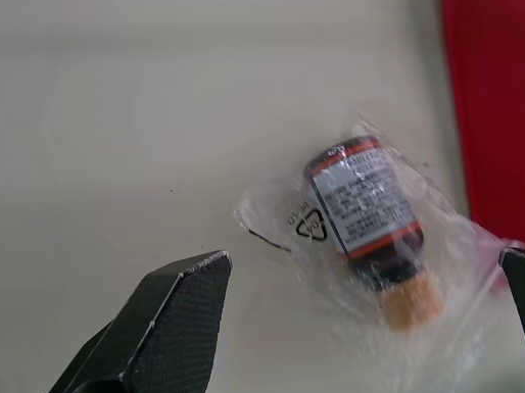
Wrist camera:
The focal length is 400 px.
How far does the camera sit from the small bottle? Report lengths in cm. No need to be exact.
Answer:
13 cm
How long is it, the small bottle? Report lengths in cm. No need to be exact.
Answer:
7 cm
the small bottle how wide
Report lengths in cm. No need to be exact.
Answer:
3 cm
